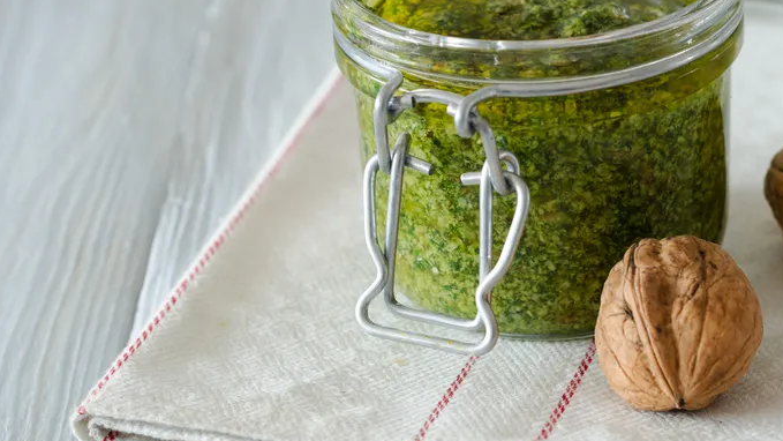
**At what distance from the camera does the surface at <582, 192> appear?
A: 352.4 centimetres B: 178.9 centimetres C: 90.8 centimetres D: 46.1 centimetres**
D

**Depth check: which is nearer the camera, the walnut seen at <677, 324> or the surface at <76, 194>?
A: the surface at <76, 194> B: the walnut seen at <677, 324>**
B

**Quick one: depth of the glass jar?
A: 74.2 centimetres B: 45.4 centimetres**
B

